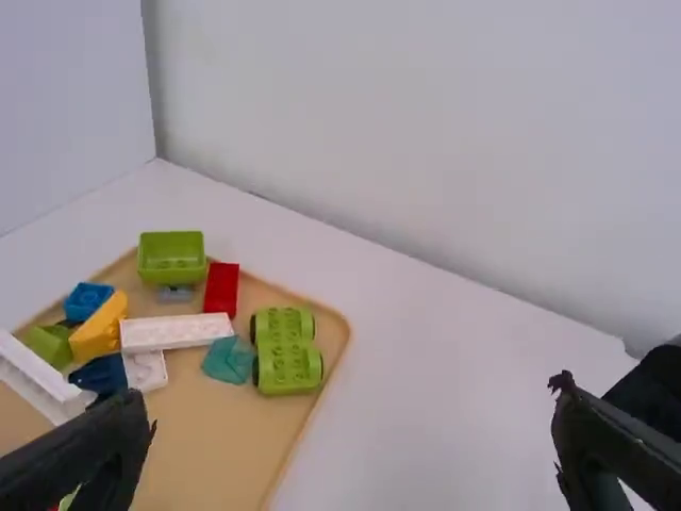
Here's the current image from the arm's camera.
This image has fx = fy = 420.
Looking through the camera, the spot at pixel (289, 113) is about 22 inches away.
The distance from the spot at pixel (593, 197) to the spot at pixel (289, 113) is 16 inches.
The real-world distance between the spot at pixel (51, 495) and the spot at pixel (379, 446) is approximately 13 inches.
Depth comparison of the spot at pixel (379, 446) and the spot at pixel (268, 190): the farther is the spot at pixel (268, 190).
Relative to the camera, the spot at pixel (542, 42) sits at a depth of 17 inches.
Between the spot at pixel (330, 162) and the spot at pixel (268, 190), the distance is 5 inches.
